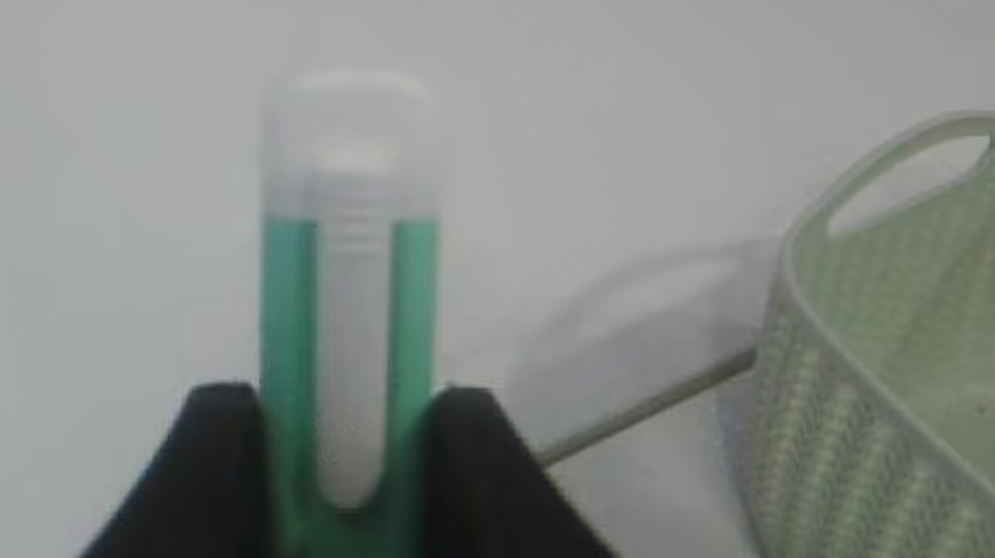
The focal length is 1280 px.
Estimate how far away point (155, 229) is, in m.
0.43
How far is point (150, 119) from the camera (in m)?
0.48
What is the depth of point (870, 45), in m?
0.55
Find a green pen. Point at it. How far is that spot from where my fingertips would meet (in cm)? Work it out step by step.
Where the fingertips would meet: pixel (341, 484), depth ≈ 12.0 cm
Green pen: pixel (336, 527), depth ≈ 11.0 cm
Ahead = object depth − fingertip depth = 11.0 − 12.0 = -1.0 cm
Right of the fingertips ≈ -0.1 cm
Down from the fingertips ≈ 0.1 cm
Total distance = √(ahead² + right² + down²) = √((-1.0)² + (-0.1)² + 0.1²) = 1.0 cm
